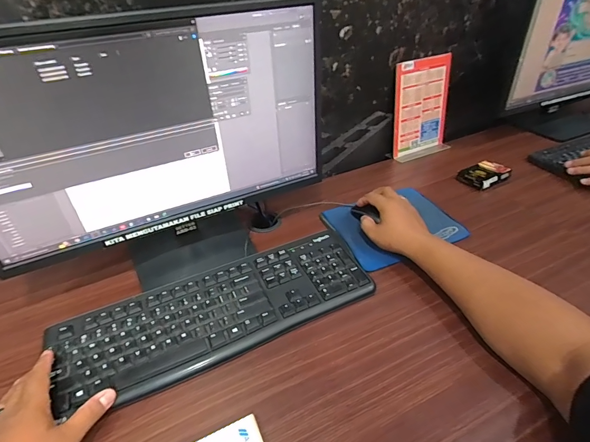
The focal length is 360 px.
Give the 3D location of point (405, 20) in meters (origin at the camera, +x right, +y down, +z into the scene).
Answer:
(0.219, -0.397, 0.709)

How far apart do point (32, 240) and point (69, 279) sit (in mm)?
128

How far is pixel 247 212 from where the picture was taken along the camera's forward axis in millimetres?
712

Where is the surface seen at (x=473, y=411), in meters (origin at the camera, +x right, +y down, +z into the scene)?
(0.194, 0.208, 0.390)

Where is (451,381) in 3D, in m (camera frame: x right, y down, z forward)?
(0.181, 0.186, 0.413)

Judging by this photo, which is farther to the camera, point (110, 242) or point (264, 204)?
point (264, 204)

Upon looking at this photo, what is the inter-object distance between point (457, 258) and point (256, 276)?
0.287m

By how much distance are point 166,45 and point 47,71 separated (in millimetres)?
133

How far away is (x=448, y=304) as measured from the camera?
1.658 feet

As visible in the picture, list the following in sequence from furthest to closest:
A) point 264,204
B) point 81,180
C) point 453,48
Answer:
point 453,48
point 264,204
point 81,180

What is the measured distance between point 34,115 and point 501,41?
2.854 feet

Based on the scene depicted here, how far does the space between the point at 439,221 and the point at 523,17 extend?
0.459 metres

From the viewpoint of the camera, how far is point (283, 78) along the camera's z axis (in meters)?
0.526

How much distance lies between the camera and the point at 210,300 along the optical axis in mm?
509

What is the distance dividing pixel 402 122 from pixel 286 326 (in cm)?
57.4

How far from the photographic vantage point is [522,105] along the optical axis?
0.868 m

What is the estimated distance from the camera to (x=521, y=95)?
89.8 cm

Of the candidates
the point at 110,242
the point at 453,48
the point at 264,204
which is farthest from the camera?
the point at 453,48

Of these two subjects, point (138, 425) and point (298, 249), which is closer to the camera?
point (138, 425)

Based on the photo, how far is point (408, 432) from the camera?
1.235ft

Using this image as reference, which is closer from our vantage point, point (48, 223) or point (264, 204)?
point (48, 223)

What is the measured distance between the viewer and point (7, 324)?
51.7 centimetres

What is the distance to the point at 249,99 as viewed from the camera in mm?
520
